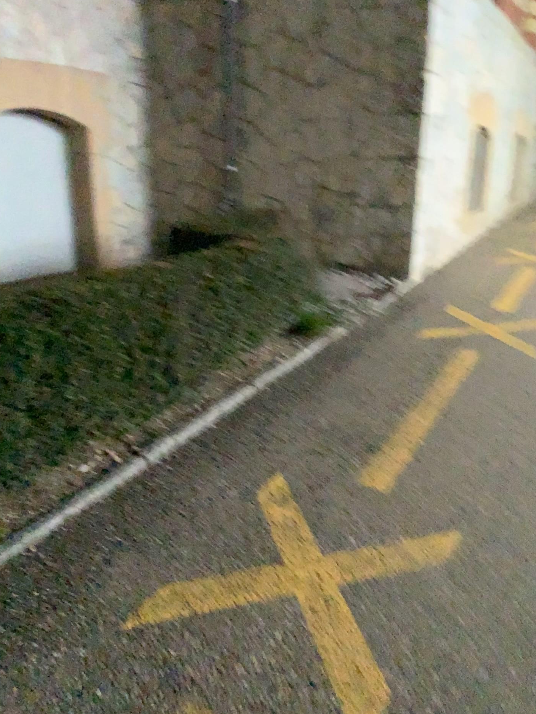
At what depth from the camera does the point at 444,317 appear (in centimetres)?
472

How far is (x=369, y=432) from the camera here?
123 inches

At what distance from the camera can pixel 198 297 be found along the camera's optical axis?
307 cm

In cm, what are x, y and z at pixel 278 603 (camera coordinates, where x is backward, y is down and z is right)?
(-191, 77, 3)

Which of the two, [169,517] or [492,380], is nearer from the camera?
[169,517]

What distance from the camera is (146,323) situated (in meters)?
2.65

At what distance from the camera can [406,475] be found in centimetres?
267

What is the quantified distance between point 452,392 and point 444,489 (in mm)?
1043

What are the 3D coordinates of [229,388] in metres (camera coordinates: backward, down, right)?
(-3.39, 0.18, -0.21)

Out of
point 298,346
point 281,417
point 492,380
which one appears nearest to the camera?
point 281,417

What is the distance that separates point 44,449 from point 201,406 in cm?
97

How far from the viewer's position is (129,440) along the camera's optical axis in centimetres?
266

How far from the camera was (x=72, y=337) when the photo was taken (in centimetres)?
242

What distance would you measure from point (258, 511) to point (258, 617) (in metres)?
0.56

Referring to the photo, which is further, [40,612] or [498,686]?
[40,612]

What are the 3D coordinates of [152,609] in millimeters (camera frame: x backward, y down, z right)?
(-1906, 791, -362)

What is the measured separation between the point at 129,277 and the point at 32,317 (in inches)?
21.4

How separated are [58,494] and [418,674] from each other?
58.2 inches

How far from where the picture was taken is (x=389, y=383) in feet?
11.9

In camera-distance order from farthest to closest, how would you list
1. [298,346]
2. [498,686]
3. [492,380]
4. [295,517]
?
[298,346] > [492,380] > [295,517] > [498,686]

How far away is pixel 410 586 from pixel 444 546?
23 cm

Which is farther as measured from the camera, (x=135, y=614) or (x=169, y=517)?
(x=169, y=517)

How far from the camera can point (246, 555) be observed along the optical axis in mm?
2177
